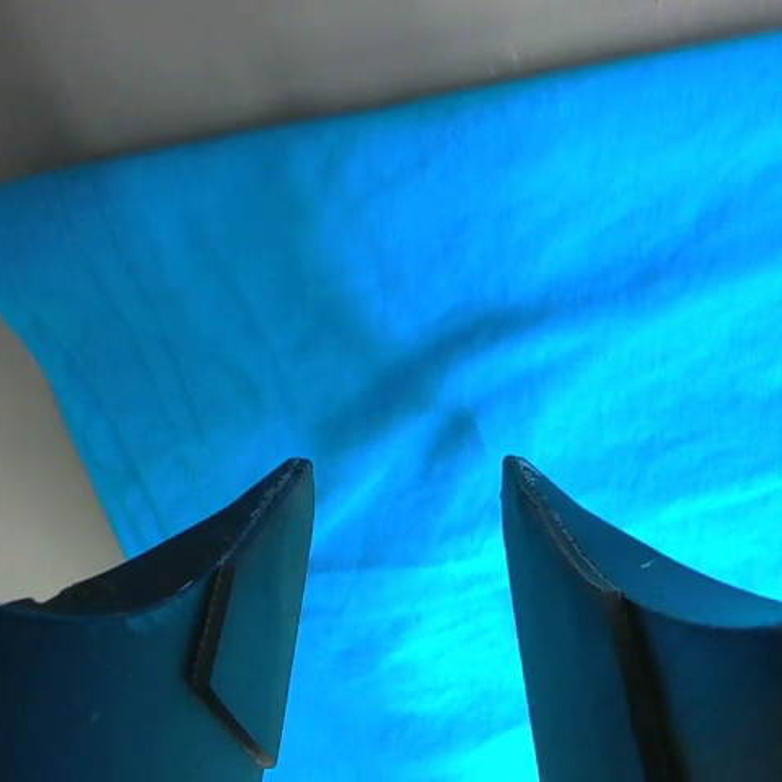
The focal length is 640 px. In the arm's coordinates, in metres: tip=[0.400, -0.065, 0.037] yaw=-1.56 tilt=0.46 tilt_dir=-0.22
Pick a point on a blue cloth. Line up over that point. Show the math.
Blue cloth: pixel (626, 276)
Where the gripper would land: (398, 439)
Gap right in the picture ≈ 0.054 m
Gap up in the picture ≈ 0.042 m
Picture right, in the arm's axes = (cos(yaw), sin(yaw)) = (cos(-1.56), sin(-1.56)) = (0.011, -1.000)
Picture up, in the arm's axes = (-sin(yaw), cos(yaw)) = (1.000, 0.011)
Move = gap right × picture right + gap up × picture up = 0.054 × (0.011, -1.000) + 0.042 × (1.000, 0.011) = (0.043, -0.054) m
Target = tip + move = (0.400, -0.065) + (0.043, -0.054) = (0.443, -0.119) m
Distance to move = √(0.043² + (-0.054)²) = 0.069 m
Lined up before the move (within 0.02 m)? 0.069 ≥ 0.02, so no
